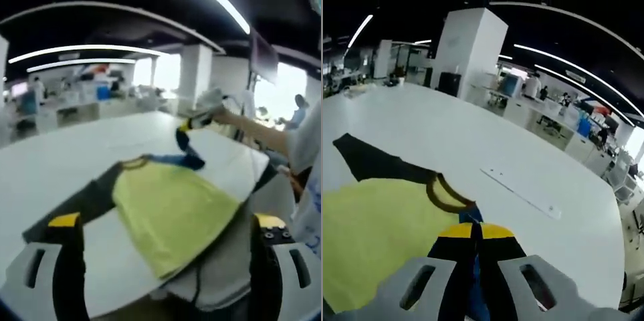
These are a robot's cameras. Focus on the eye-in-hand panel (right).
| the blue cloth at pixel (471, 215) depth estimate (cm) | 30.0 |
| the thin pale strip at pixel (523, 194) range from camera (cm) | 41.2 |
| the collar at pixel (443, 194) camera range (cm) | 32.8 |
